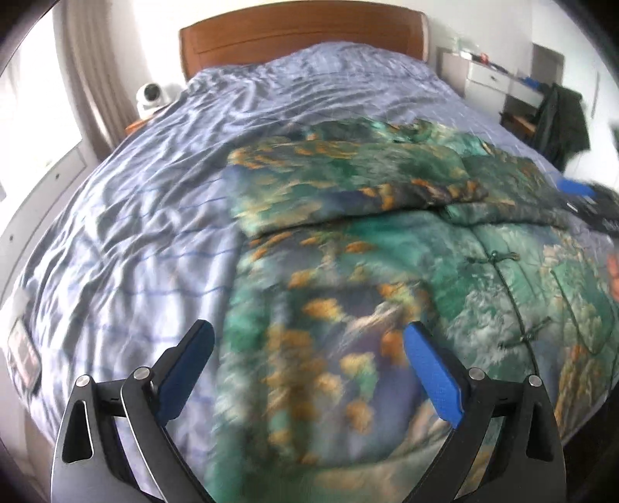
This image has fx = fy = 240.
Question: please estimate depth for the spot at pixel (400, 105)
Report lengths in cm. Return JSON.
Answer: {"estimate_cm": 63.1}

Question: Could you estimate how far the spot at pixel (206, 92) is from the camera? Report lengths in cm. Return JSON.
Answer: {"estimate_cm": 98.5}

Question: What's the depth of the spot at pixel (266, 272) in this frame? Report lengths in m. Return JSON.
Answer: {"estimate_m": 0.210}

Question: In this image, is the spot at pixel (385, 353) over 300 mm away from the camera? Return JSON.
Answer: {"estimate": false}

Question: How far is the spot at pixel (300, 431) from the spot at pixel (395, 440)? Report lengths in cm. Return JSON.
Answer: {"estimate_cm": 6.6}

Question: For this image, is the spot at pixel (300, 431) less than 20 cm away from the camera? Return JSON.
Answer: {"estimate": true}

